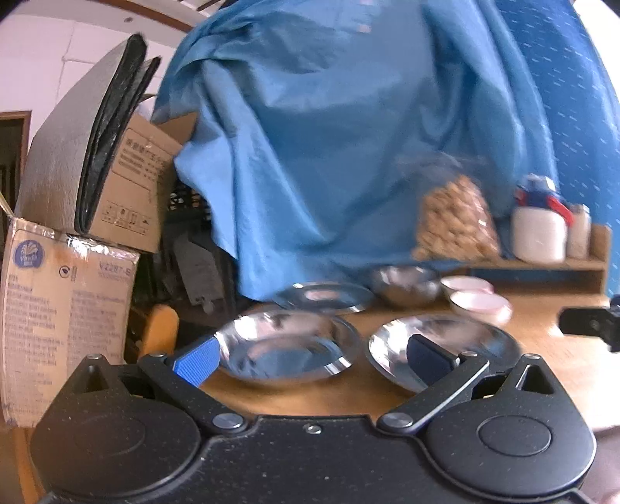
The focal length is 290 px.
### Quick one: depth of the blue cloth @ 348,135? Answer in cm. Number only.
48.7

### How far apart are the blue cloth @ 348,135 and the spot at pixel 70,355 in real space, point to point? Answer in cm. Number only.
57.4

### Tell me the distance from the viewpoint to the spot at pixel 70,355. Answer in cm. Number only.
27.9

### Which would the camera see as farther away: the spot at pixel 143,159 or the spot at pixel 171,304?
spot at pixel 171,304

